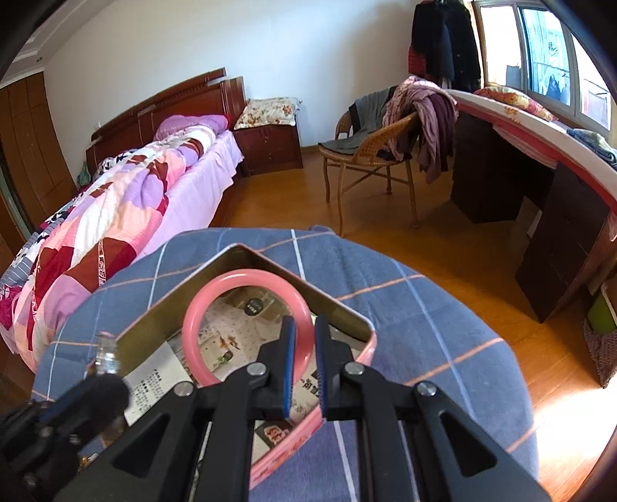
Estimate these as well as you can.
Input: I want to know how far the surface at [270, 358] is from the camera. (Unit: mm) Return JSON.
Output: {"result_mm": 86}
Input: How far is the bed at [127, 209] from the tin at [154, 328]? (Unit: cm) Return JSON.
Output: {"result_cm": 66.3}
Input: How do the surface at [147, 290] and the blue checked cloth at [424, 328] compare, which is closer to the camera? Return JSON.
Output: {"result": "blue checked cloth at [424, 328]"}
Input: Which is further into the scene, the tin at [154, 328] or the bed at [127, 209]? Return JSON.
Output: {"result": "bed"}
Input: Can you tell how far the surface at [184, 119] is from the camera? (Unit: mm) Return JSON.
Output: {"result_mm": 1544}
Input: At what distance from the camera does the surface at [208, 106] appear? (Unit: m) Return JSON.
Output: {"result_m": 1.631}
